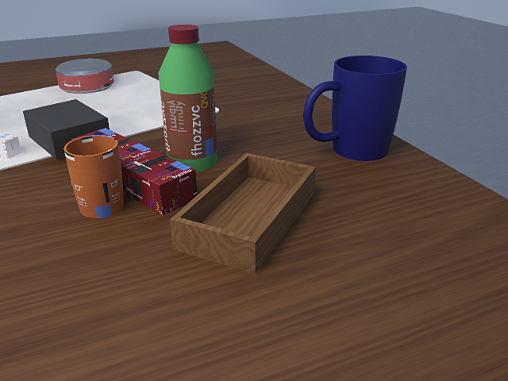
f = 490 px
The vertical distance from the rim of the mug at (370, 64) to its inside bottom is 9.8 centimetres.
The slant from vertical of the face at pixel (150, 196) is 0°.
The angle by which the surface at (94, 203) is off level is 85°.
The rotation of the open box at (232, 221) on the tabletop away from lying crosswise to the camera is 65°.
